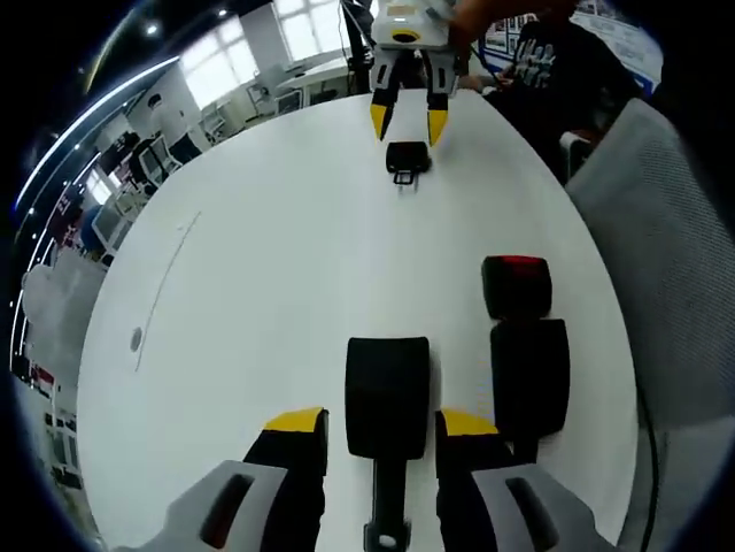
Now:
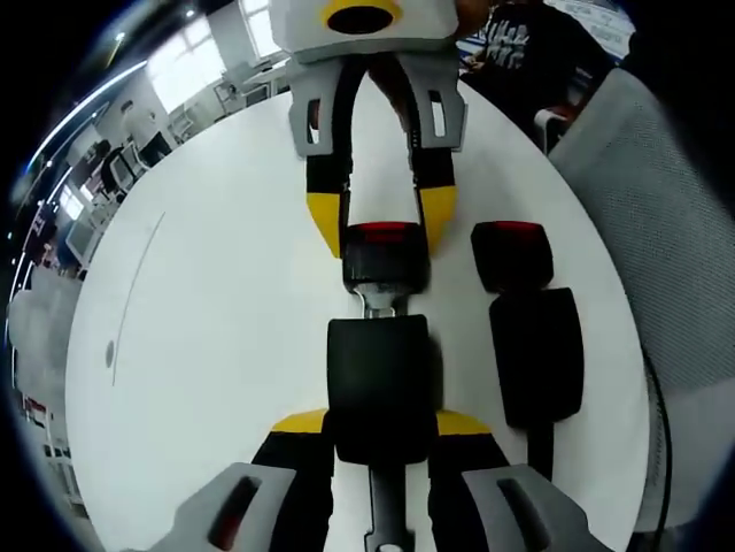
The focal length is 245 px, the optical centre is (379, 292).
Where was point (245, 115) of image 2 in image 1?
[280, 122]
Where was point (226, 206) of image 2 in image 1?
[261, 215]
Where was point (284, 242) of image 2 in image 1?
[315, 256]
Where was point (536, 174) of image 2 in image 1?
[552, 205]
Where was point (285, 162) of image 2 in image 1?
[318, 178]
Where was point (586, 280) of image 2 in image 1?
[585, 308]
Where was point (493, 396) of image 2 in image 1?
[486, 408]
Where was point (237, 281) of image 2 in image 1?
[270, 287]
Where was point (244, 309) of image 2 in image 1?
[275, 314]
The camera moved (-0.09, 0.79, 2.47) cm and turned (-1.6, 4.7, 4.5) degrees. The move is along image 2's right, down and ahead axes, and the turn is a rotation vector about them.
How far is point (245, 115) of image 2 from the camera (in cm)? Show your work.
In image 1: (280, 122)
Lens distortion: too large to triangulate
Estimated depth: about 40.6 cm
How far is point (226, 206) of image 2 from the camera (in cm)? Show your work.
In image 1: (261, 215)
Lens distortion: too large to triangulate
Estimated depth: about 23.3 cm
